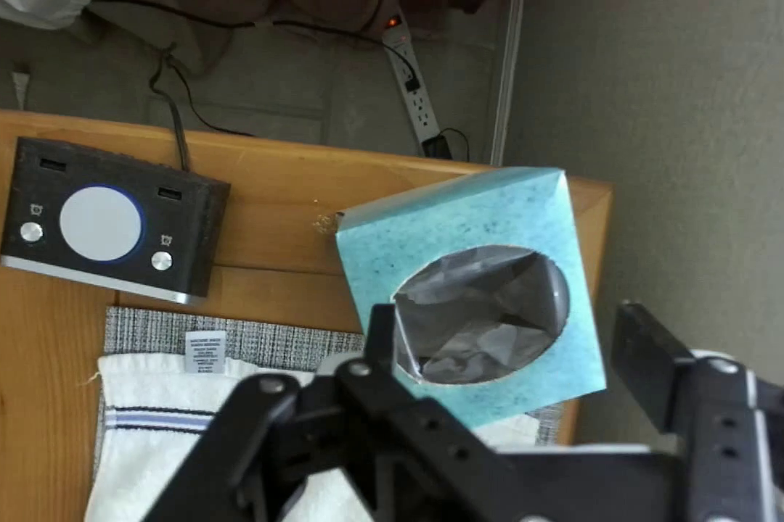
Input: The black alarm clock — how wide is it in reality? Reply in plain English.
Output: Around 68 mm, I'd say.
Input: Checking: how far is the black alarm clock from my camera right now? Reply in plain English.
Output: It's 271 mm away.
